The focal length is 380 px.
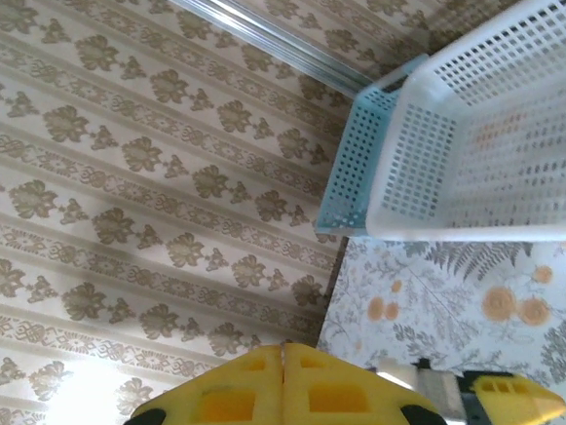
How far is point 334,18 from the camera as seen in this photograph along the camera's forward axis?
0.69m

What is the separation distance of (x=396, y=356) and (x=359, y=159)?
1.261 ft

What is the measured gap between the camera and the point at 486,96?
526mm

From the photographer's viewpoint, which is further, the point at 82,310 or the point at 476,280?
the point at 82,310

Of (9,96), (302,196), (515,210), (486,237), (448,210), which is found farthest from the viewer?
(302,196)

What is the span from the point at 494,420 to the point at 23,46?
0.83 m

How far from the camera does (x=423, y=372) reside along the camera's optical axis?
10.35 inches

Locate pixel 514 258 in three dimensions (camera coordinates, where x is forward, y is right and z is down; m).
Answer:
(0.426, 0.260, 0.052)

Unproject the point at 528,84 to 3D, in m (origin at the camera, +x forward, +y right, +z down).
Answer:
(0.475, 0.306, -0.159)

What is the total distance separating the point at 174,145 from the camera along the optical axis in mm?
722

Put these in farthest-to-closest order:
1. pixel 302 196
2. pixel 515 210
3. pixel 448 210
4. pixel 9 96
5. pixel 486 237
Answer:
pixel 302 196, pixel 9 96, pixel 448 210, pixel 515 210, pixel 486 237

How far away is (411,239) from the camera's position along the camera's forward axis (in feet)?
1.43

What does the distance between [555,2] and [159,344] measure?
0.75 meters

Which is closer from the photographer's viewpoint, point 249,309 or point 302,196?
point 249,309

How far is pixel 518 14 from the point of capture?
0.41 meters

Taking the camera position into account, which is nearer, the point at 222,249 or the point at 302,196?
the point at 222,249

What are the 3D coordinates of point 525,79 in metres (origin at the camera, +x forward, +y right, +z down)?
(0.474, 0.301, -0.165)

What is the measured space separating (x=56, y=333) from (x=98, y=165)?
0.30 meters

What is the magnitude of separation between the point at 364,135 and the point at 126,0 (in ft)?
1.69

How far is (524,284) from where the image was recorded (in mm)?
406

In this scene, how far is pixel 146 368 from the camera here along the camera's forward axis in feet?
2.26

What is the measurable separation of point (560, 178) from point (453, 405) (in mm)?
294

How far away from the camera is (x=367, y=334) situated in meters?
0.61
